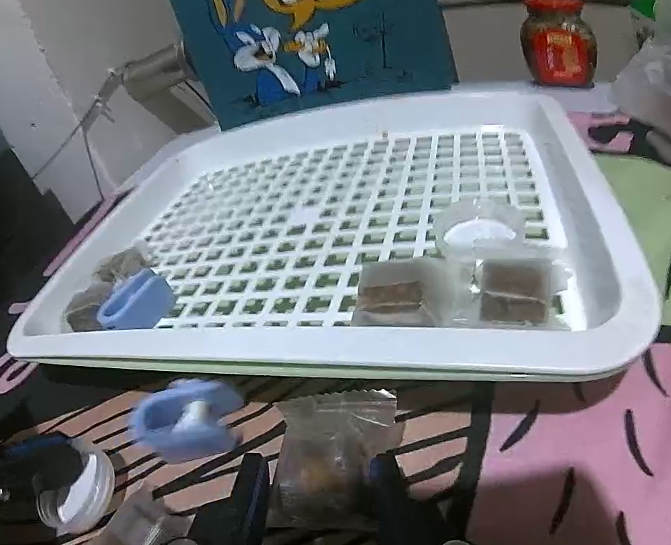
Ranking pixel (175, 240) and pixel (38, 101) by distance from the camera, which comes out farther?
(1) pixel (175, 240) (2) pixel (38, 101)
(2) pixel (38, 101)
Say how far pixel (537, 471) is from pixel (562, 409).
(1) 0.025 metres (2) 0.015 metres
(1) 0.025 metres
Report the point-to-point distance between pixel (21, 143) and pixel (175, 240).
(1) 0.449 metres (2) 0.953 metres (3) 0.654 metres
(1) 0.449 metres
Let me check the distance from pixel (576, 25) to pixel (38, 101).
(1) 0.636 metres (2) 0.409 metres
(1) 0.636 metres
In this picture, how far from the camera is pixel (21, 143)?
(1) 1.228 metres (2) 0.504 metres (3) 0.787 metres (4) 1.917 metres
(2) 0.504 metres
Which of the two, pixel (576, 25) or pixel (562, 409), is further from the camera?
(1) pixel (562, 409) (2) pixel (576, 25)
(2) pixel (576, 25)
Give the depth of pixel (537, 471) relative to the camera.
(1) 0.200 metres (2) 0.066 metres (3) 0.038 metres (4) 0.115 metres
(4) 0.115 metres
